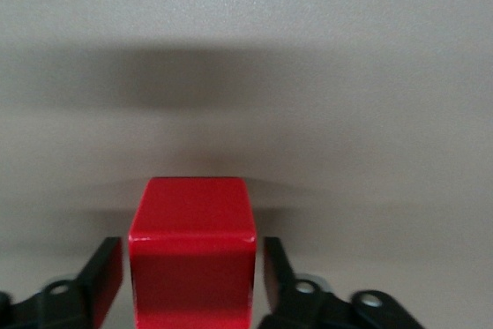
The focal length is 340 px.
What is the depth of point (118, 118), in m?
0.160
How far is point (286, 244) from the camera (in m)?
0.184
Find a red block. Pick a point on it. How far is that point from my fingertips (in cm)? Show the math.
Where the fingertips would meet: pixel (192, 253), depth: about 16.4 cm
Red block: pixel (191, 236), depth: about 12.9 cm
Forward = object depth - fingertip depth = 12.9 - 16.4 = -3.5 cm
Right of the fingertips: about 0.2 cm
Down from the fingertips: about -1.9 cm
Straight-line distance = sqrt(forward^2 + right^2 + down^2) = sqrt((-3.5)^2 + 0.2^2 + (-1.9)^2) = 4.0 cm
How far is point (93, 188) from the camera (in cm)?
17.1
